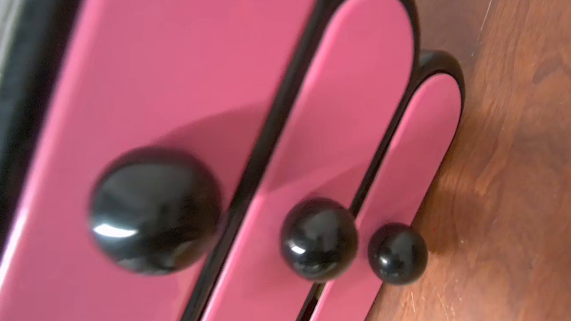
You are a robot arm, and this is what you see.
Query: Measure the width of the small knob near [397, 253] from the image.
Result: 29 mm
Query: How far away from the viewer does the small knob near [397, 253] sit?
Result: 144 mm
